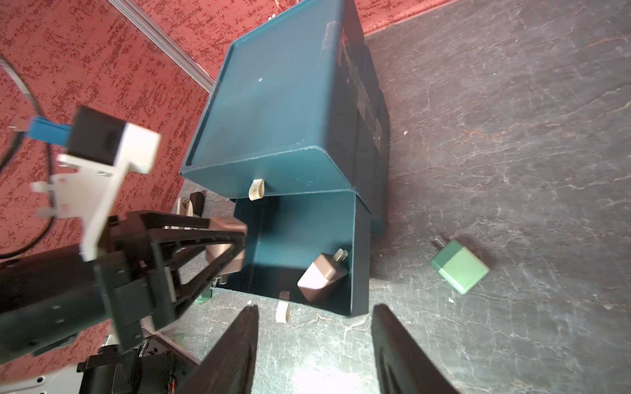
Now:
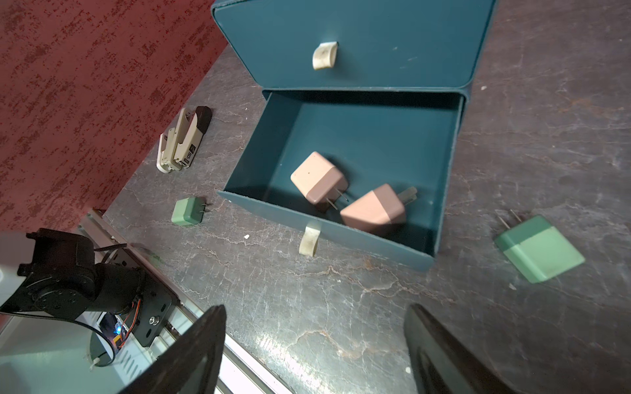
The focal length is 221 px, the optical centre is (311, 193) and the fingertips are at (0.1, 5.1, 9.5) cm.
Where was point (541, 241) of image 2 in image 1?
[457, 262]
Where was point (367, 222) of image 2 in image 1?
[314, 289]
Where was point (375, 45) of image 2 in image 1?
[285, 178]
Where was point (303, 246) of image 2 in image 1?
[278, 318]
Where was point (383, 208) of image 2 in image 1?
[321, 274]
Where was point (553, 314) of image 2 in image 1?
[482, 316]
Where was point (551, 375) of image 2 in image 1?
[488, 368]
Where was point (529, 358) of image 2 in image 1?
[471, 358]
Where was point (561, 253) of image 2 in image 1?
[472, 268]
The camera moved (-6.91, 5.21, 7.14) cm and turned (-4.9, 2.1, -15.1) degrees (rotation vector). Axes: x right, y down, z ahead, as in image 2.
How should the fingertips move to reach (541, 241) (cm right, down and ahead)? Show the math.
Same point in image 1: (457, 262)
Lens distortion: small
Corrected for the turn = (457, 262) rotated by (4.9, -2.1, 15.1) degrees = (423, 273)
Disparity in x = 423 − 541 = -118 px
Pixels from centre = 423 − 311 = 112 px
Depth = (focal length × move right − pixels from centre × move ahead) ÷ disparity = (221 × (-6.91) − 112 × 7.14) ÷ (-118) = (-1527.11 − 799.68) ÷ (-118) = -2326.79 ÷ (-118) = 19.7 cm
Right of the camera ≈ 20.5 cm
Down from the camera ≈ 4.1 cm
Offset = (right, down, depth) − fingertips = (20.5, 4.1, 19.7) − (0.1, 5.1, 9.5) = (20.4, -1.0, 10.2) cm
Would the fingertips close on that exact spot? no
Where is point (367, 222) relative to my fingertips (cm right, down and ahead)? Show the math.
Same point in image 1: (314, 289)
Lens distortion: small
Corrected for the turn = (314, 289) rotated by (4.9, -2.1, 15.1) degrees = (284, 264)
Disparity in x = 284 − 367 = -83 px
Pixels from centre = 284 − 311 = -27 px
Depth = (focal length × move right − pixels from centre × move ahead) ÷ disparity = (221 × (-6.91) − (-27) × 7.14) ÷ (-83) = (-1527.11 − (-192.78)) ÷ (-83) = -1334.33 ÷ (-83) = 16.1 cm
Right of the camera = (x − centre x) × depth ÷ focal length = (367 − 311) × 16.1 ÷ 221 = 4.1 cm
Down from the camera = (y − centre y) × depth ÷ focal length = (222 − 193) × 16.1 ÷ 221 = 2.1 cm
Offset = (right, down, depth) − fingertips = (4.1, 2.1, 16.1) − (0.1, 5.1, 9.5) = (4.0, -3.0, 6.6) cm
Would the fingertips close on that exact spot? no
